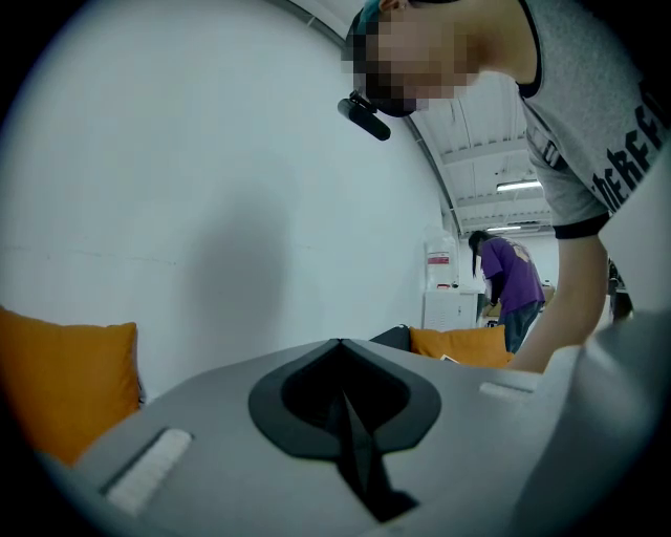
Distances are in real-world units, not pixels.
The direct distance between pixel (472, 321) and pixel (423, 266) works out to 1.2 m.
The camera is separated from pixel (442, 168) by 1.9 m.
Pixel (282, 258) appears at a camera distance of 0.4 m.
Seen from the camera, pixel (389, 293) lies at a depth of 0.8 m.
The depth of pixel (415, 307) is 1.1 m.
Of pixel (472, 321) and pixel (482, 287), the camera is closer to pixel (472, 321).
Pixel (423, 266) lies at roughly 1.2 m from the camera.
